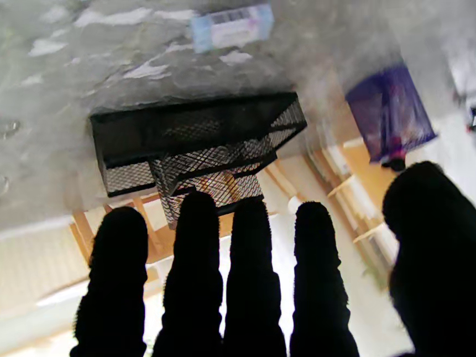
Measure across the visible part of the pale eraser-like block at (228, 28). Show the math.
Real size ~ 5.6 cm
Endpoints: (191, 36), (273, 20)
Size in the image = sqrt((273 - 191)**2 + (36 - 20)**2) = 84 px
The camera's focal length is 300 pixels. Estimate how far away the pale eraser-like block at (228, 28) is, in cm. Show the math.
Depth = focal length * real size / size in the image = 300 * 5.6 / 84 = 20.0 cm
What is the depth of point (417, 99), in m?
0.375
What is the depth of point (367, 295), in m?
0.588
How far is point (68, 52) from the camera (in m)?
0.168
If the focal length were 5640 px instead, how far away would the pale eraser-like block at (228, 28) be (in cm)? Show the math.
Depth = focal length * real size / size in the image = 5640 * 5.6 / 84 = 376.0 cm
